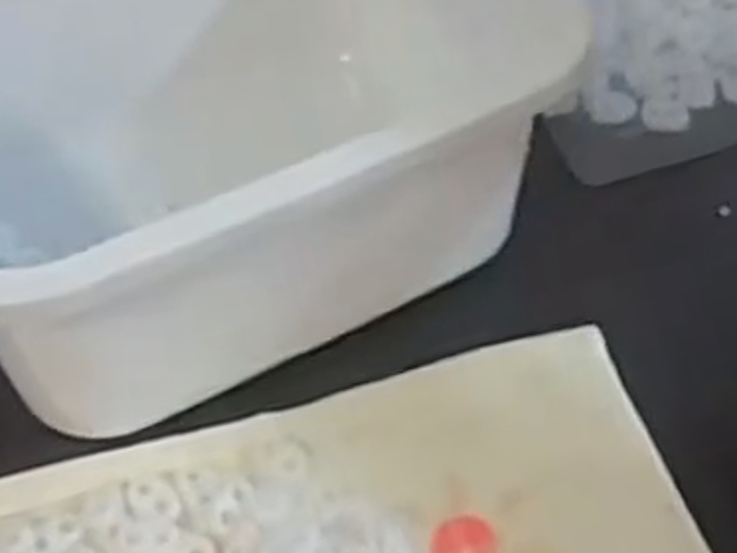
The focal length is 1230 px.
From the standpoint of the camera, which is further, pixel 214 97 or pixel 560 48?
pixel 214 97

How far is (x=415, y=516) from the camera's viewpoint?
44.6 cm

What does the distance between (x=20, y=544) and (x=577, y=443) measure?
0.672 ft

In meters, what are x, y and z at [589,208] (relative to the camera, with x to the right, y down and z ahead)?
(0.098, -0.030, 0.536)

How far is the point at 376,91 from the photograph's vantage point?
0.580m

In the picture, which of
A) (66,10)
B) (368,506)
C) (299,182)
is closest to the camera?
(299,182)

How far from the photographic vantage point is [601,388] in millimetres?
479

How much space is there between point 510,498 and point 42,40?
265mm

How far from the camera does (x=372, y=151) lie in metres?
0.411

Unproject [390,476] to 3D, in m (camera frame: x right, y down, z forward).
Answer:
(0.008, 0.075, 0.454)

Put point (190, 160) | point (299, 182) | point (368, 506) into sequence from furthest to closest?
1. point (190, 160)
2. point (368, 506)
3. point (299, 182)

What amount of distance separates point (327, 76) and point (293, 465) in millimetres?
201

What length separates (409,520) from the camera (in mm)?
445

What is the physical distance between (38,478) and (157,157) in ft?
0.532

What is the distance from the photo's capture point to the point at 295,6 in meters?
0.560

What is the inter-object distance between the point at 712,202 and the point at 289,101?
0.654 ft

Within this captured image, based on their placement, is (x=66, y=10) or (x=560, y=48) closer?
(x=560, y=48)

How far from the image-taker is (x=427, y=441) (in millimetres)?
460

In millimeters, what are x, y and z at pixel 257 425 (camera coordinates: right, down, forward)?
(-41, 57, 469)

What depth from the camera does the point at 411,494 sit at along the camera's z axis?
1.476 feet

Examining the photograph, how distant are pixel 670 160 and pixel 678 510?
6.88 inches

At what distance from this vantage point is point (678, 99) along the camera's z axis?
573 millimetres

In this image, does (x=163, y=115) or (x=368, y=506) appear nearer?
(x=368, y=506)
